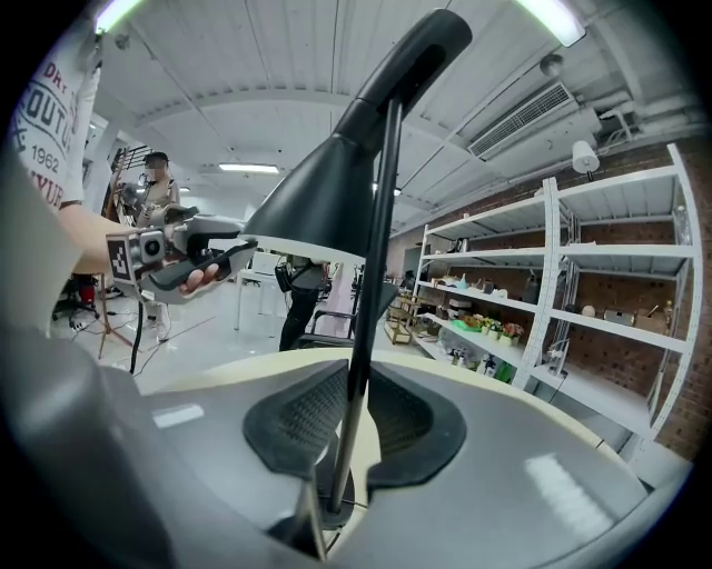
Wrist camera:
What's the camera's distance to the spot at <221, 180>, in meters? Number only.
3.388
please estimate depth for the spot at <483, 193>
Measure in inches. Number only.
81.0
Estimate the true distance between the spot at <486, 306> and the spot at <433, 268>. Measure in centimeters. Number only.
151.0
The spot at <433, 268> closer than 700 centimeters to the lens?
yes
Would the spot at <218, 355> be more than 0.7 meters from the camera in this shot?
yes
